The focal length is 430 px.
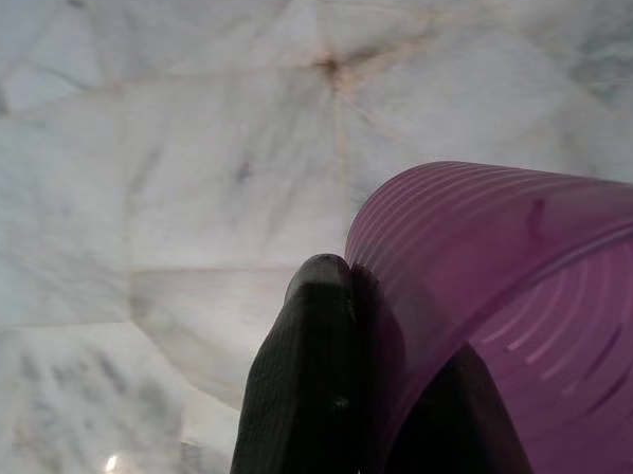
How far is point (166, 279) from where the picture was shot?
0.77 metres

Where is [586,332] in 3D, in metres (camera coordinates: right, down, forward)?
(0.074, 0.026, 0.115)

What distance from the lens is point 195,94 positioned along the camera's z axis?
30.36 inches

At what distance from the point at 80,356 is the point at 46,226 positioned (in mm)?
253

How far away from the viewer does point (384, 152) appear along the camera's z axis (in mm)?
675

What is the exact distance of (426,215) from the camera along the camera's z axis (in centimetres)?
7.9

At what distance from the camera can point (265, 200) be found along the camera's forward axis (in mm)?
721

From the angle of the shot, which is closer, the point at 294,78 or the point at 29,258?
the point at 294,78

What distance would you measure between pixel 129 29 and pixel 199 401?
27.33 inches

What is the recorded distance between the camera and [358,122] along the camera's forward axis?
2.243ft

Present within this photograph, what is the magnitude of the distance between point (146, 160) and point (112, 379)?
40.8 cm

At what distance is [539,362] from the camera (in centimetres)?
12.0

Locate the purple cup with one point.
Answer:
(507, 313)

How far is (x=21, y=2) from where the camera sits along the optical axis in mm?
822

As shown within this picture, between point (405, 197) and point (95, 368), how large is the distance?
85.9 cm

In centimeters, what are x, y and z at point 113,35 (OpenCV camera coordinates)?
(-37.9, -37.7, 79.8)

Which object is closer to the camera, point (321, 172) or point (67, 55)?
point (321, 172)
